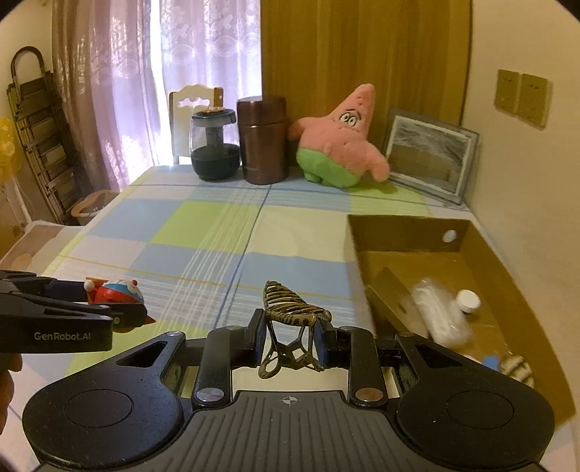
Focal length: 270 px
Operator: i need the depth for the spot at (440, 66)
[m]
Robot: 0.457m.
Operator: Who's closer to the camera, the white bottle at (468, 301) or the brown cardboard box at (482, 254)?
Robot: The white bottle.
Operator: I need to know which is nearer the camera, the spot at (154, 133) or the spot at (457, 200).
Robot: The spot at (457, 200).
